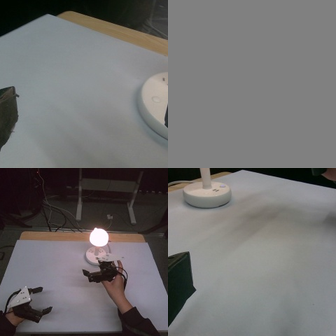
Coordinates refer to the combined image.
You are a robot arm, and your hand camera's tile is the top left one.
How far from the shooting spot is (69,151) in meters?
0.207

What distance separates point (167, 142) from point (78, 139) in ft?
0.399

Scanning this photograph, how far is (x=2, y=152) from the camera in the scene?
20.8 cm

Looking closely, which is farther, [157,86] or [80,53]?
[80,53]

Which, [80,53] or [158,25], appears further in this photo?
[158,25]

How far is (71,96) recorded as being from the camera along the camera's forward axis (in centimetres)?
27.1

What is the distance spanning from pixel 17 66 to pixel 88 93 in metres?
0.178

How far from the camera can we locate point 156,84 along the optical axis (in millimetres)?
243

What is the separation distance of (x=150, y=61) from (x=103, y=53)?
10.1 cm

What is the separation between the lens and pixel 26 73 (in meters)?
0.317

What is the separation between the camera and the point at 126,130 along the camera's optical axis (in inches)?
8.84

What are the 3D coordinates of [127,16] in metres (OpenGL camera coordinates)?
(0.400, 0.632, -1.440)

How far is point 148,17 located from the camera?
159.2 cm

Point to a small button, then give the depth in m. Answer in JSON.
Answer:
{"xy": [155, 100], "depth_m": 0.223}

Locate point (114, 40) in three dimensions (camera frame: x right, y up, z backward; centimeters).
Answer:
(7.5, 10.8, -38.4)

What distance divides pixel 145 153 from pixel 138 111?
0.065 m

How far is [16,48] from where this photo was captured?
0.385 m
